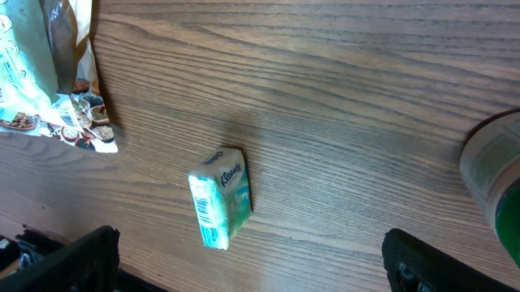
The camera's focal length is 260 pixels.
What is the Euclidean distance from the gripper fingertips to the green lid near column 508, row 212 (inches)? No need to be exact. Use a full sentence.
From the end effector fingertips to the green lid near column 508, row 212 it is 5in.

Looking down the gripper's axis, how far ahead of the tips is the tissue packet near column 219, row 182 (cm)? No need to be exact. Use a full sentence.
The forward offset of the tissue packet near column 219, row 182 from the gripper's fingertips along the gripper's pointing direction is 10cm.

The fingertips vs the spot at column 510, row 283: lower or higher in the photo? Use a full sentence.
The fingertips are higher in the photo.

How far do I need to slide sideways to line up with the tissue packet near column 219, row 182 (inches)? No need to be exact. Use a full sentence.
Lining my fingers up with the tissue packet near column 219, row 182 takes a sideways move of 1in left.

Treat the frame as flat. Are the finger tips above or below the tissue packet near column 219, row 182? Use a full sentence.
The finger tips appear below the tissue packet near column 219, row 182 in the frame.

